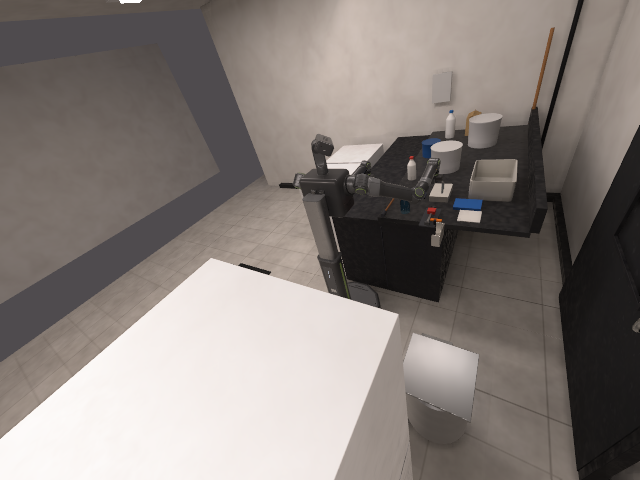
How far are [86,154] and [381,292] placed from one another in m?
5.977

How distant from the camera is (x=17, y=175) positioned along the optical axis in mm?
4214

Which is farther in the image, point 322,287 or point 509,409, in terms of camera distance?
point 322,287

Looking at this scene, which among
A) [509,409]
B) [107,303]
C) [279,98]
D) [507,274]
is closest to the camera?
[509,409]

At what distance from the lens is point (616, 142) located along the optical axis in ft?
5.991

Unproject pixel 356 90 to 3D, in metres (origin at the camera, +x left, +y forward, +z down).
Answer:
(-0.499, 3.496, -2.042)

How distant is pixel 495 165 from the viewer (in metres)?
2.082

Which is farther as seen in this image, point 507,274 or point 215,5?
point 215,5

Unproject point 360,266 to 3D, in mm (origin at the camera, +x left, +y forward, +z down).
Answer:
(-413, 2609, 270)

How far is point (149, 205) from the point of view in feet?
19.437

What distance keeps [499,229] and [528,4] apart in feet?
7.445

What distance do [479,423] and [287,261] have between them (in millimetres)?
2428

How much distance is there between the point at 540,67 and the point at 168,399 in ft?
12.298

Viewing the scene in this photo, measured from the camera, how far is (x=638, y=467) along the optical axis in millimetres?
1093

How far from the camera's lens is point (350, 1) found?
293.4 centimetres

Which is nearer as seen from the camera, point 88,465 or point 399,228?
point 88,465

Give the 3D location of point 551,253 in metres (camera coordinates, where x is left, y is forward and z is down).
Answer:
(-2.262, 2.501, 0.132)

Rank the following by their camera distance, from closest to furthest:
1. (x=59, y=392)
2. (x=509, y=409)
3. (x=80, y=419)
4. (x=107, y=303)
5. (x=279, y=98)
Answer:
1. (x=80, y=419)
2. (x=59, y=392)
3. (x=509, y=409)
4. (x=107, y=303)
5. (x=279, y=98)

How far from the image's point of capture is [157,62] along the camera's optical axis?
5.640 m

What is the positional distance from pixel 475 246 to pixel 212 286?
2.892 m

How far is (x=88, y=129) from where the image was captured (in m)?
4.857

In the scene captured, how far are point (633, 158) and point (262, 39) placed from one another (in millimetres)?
4233

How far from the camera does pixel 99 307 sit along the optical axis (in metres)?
3.541
